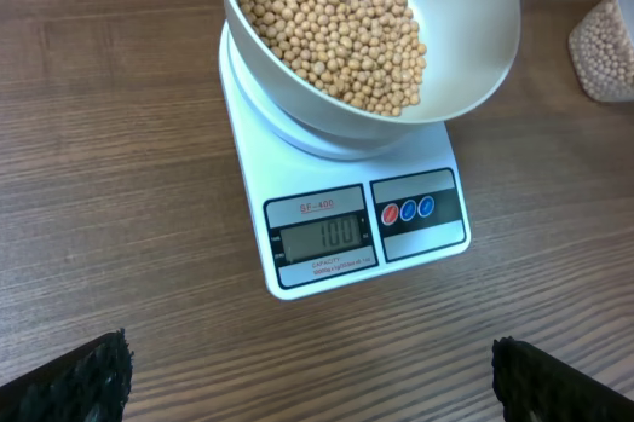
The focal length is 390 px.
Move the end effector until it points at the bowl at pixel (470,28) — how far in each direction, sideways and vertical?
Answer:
Right: 92 millimetres, up: 72 millimetres.
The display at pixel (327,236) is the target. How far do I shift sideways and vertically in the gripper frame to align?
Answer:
Right: 4 millimetres, down: 48 millimetres.
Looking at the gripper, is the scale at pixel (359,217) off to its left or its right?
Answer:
Right.
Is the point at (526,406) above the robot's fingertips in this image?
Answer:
No.
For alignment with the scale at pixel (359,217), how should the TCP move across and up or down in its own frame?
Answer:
Right: 25 millimetres, down: 40 millimetres.
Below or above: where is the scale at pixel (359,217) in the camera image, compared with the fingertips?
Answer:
Above.
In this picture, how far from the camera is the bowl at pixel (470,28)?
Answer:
243 millimetres.
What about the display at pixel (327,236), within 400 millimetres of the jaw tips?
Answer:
Yes.
